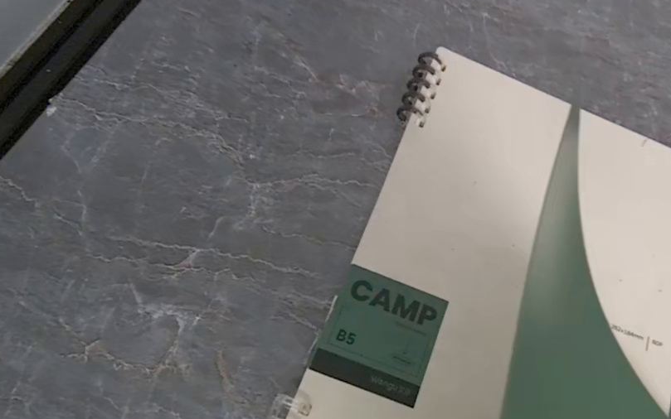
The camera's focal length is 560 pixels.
Question: The cream notebook at <463, 284> is less than 0.1m from camera, true? Answer in JSON.
Answer: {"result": false}

Question: Can you tell if the point at <254, 176> is closer to the camera than the point at <367, 352>? Answer in JSON.
Answer: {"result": false}

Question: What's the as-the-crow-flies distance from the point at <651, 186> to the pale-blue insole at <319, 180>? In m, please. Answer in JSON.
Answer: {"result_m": null}

Question: Is the point at <530, 16> more than 0.2m from where the picture was taken? Answer in JSON.
Answer: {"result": true}

